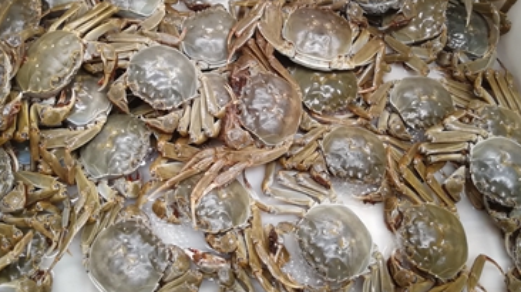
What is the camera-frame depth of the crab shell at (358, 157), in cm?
53.2
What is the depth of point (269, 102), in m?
0.506
